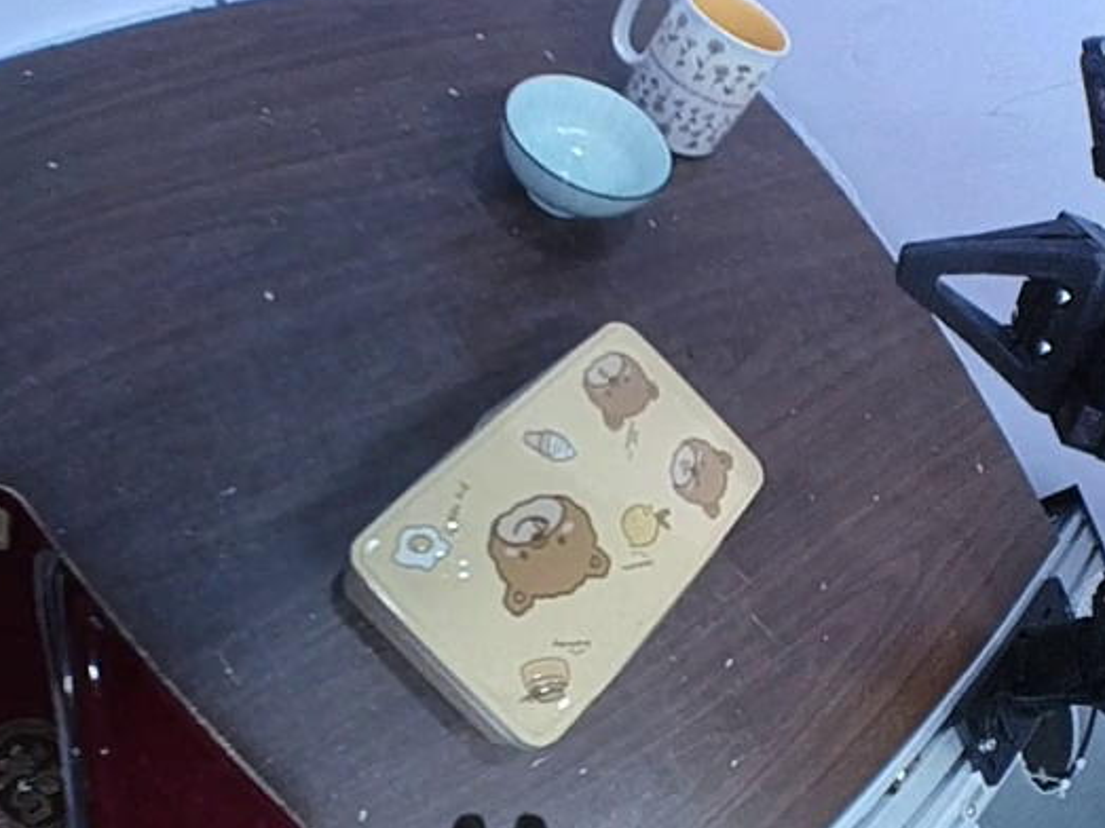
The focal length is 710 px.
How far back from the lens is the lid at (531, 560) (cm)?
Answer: 30.0 centimetres
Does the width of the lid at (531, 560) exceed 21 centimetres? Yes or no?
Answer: no
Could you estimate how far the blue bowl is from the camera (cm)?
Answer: 44.4 centimetres
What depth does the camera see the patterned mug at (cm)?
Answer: 42.1 centimetres
